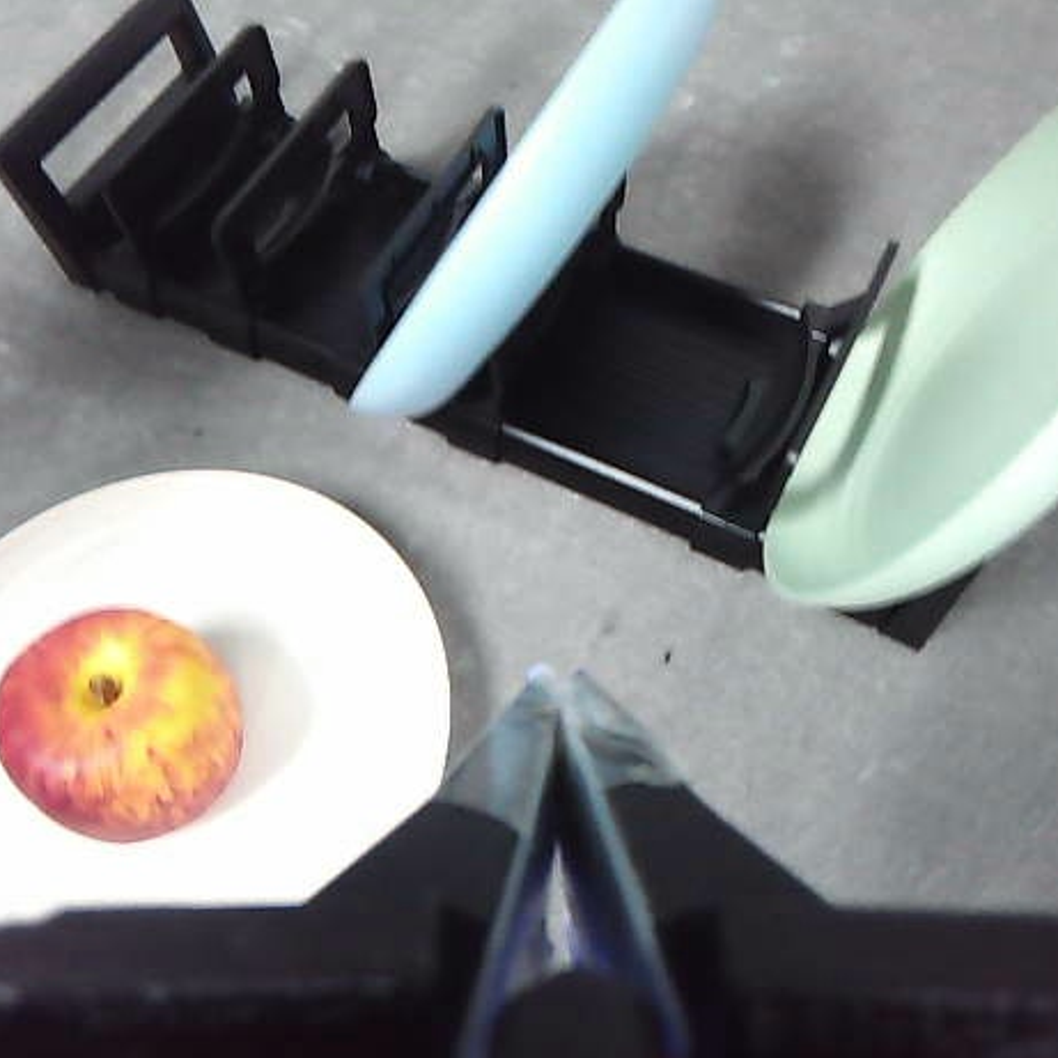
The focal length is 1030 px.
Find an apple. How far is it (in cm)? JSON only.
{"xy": [118, 721], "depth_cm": 30.5}
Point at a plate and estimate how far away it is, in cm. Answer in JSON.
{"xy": [333, 625], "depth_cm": 38.0}
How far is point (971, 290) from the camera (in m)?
0.384
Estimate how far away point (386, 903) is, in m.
0.075
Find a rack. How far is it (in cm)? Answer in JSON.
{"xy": [611, 393], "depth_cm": 43.0}
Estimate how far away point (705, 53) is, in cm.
52.8
